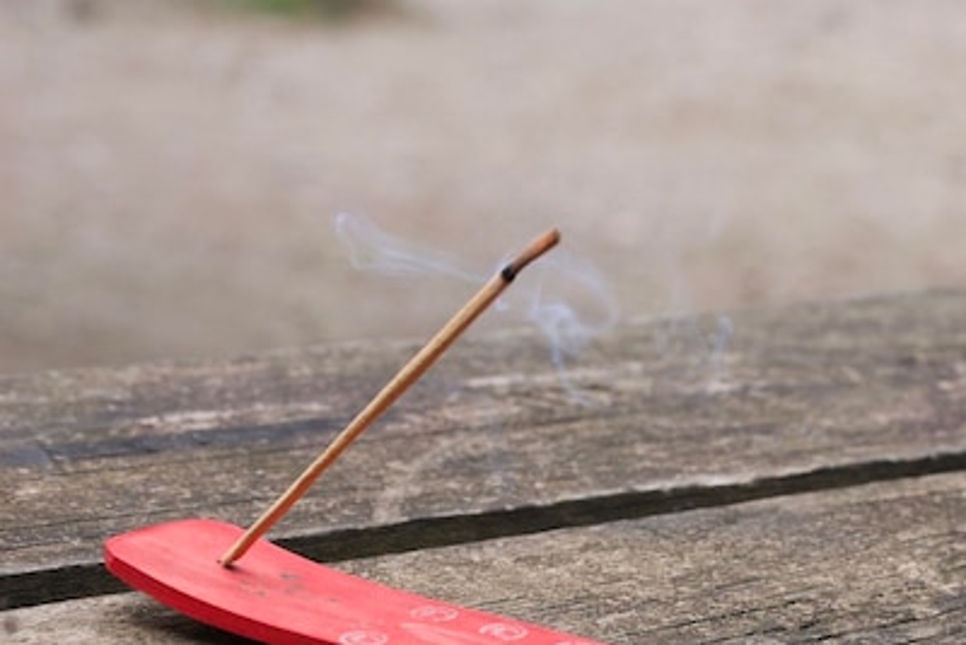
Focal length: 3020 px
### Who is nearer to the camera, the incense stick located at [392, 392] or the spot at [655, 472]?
the incense stick located at [392, 392]

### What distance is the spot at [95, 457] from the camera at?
roughly 30.5 inches

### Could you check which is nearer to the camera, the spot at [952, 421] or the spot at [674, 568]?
the spot at [674, 568]

